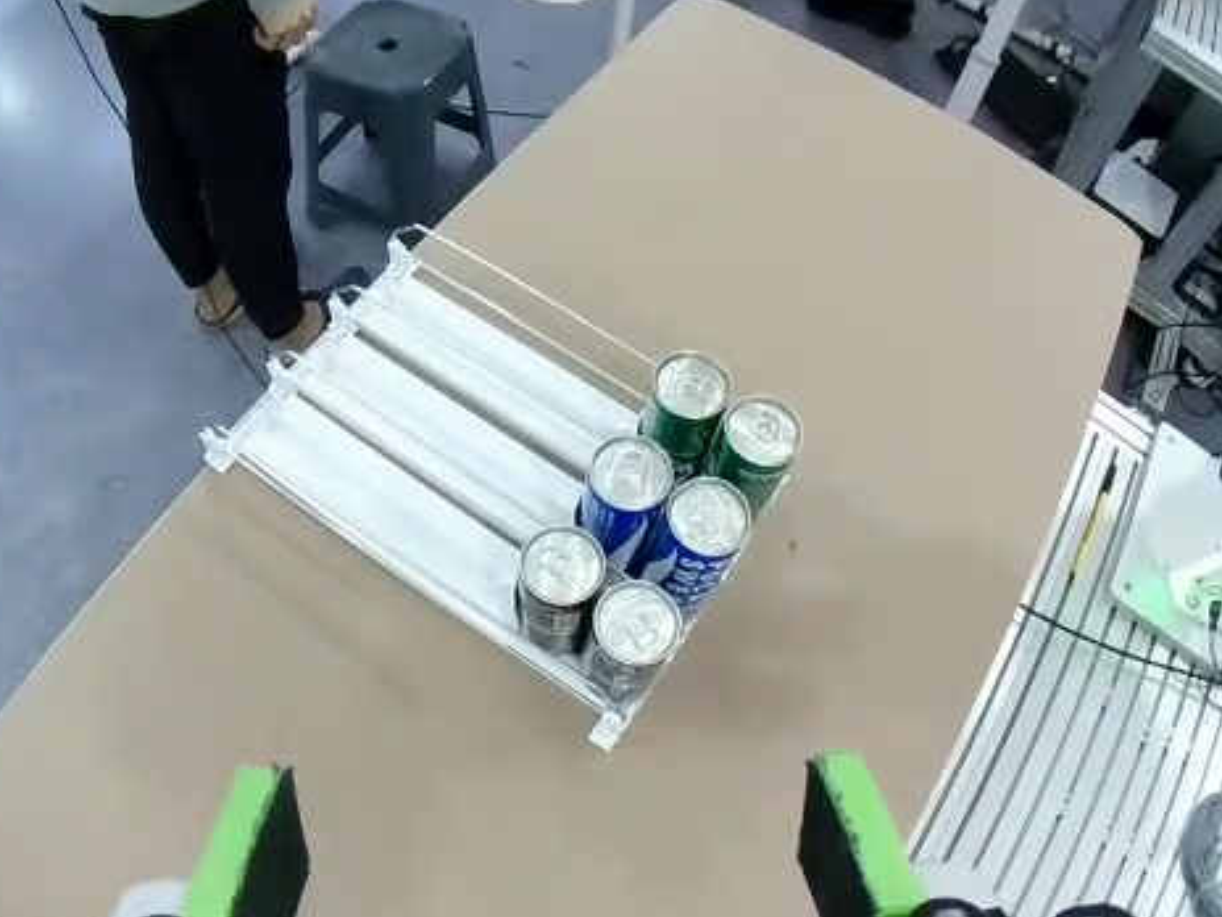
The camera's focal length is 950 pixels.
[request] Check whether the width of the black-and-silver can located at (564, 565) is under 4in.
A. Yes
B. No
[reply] A
